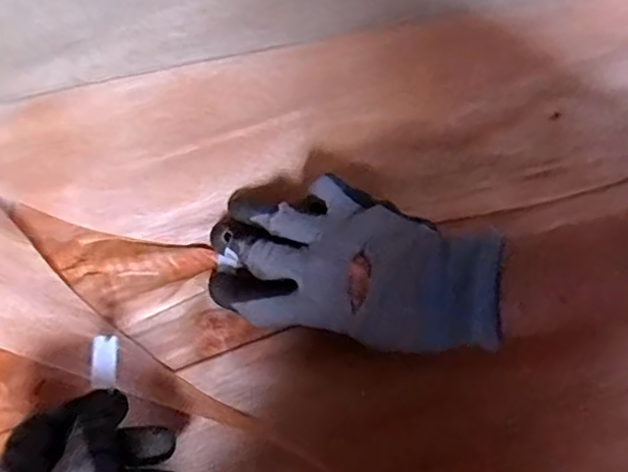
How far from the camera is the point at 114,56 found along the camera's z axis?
463mm

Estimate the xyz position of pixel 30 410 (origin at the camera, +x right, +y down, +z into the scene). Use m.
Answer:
(-0.178, 0.109, 0.375)

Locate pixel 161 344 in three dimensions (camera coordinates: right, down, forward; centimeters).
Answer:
(-10.0, 7.1, 39.1)

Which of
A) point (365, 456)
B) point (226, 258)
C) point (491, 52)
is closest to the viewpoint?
point (365, 456)

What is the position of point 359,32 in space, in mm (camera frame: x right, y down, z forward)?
(35, -159, 468)

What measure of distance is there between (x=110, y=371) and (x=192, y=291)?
0.076 m

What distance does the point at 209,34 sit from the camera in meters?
0.464

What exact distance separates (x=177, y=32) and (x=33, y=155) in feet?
0.470

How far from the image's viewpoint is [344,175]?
0.423 metres

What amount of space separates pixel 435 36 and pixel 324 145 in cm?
12.6

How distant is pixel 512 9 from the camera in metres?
0.469

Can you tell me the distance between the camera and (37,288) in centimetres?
39.4

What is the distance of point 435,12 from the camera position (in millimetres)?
467

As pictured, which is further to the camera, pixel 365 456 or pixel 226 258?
pixel 226 258

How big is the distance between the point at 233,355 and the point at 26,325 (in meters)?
0.135

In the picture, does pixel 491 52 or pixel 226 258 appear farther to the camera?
pixel 491 52

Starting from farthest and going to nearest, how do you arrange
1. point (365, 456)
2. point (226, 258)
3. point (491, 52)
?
point (491, 52), point (226, 258), point (365, 456)

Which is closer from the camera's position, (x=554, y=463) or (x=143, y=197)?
(x=554, y=463)

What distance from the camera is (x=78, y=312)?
1.292 ft

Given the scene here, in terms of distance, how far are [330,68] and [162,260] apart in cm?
19.2

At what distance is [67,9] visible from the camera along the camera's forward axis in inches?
18.76

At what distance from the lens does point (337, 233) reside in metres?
0.353
